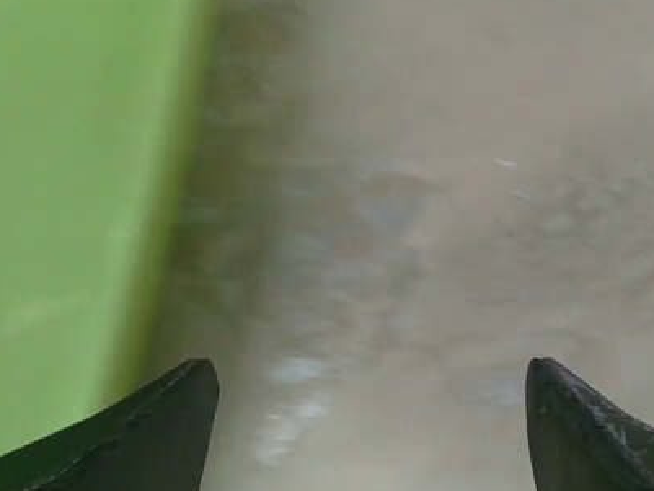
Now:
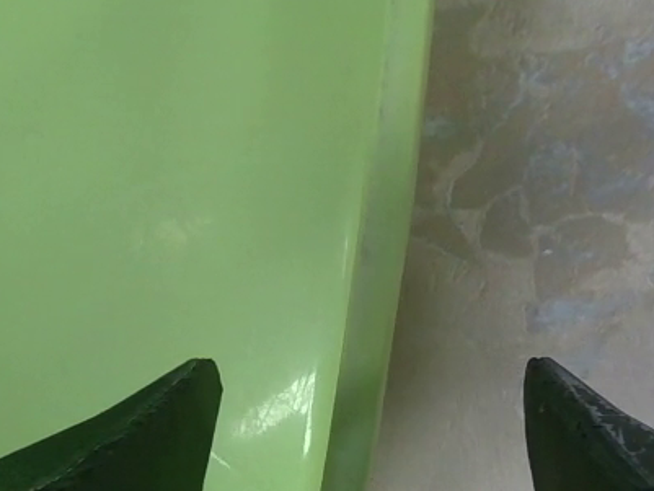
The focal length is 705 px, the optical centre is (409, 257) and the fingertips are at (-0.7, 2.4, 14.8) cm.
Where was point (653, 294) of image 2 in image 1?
[369, 357]
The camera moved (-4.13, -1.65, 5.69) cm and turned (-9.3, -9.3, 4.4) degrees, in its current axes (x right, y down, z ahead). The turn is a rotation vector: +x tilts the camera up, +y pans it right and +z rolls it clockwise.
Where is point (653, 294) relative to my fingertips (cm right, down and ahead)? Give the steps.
Same point in image 1: (369, 357)
Lens distortion: small
Corrected for the turn = (369, 357) rotated by (9.3, 9.3, -4.4) degrees = (487, 240)
Disparity in x = 487 - 653 = -166 px
Pixels from centre = 487 - 409 = 78 px
Depth = (focal length * move right - pixels from centre * move ahead) / disparity = (705 * (-4.13) - 78 * 5.69) / (-166) = (-2911.65 - 443.82) / (-166) = -3355.47 / (-166) = 20.2 cm
Right of the camera = (x - centre x) * depth / focal length = (653 - 409) * 20.2 / 705 = 7.0 cm
Down from the camera = (y - centre y) * depth / focal length = (294 - 257) * 20.2 / 705 = 1.1 cm
Offset = (right, down, depth) - fingertips = (7.0, 1.1, 20.2) - (-0.7, 2.4, 14.8) = (7.7, -1.3, 5.4) cm
Between the fingers? no
